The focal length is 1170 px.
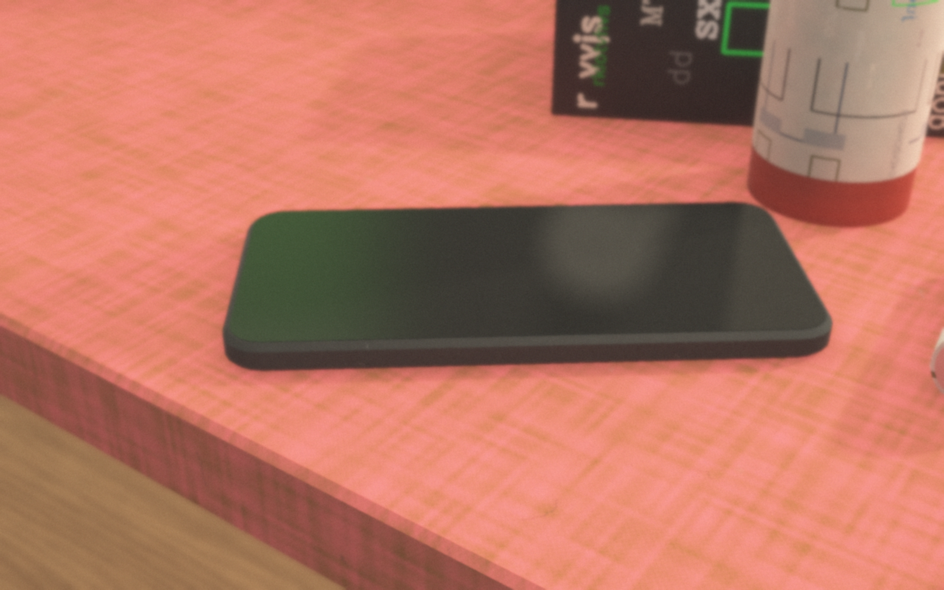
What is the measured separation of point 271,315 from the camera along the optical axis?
0.953 feet

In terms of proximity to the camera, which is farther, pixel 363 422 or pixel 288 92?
pixel 288 92

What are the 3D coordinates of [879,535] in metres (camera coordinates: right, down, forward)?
(0.082, 0.048, 0.235)

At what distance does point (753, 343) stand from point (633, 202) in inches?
3.52

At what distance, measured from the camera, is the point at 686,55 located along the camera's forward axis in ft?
1.320

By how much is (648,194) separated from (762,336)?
9.4 centimetres

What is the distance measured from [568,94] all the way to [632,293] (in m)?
0.136

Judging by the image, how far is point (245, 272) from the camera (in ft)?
1.012

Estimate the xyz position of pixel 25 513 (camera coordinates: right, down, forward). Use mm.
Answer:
(-573, 281, 1508)

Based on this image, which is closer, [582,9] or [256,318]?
[256,318]

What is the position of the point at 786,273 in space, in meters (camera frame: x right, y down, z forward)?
(0.083, -0.006, 0.309)

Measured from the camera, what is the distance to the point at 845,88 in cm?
32.7

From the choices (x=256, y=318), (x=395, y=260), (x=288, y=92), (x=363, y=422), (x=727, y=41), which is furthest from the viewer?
(x=288, y=92)

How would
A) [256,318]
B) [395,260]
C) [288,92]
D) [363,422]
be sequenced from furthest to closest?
[288,92]
[395,260]
[256,318]
[363,422]

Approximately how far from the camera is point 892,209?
349 millimetres

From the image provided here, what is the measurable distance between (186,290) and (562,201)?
0.118 metres

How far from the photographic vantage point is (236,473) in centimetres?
26.7

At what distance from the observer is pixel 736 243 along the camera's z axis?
0.323 meters

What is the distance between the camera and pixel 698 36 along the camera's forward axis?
0.398 meters

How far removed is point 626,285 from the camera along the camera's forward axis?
0.303m

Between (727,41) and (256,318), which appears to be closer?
(256,318)

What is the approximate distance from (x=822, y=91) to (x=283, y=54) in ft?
0.761

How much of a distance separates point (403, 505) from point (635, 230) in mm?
122
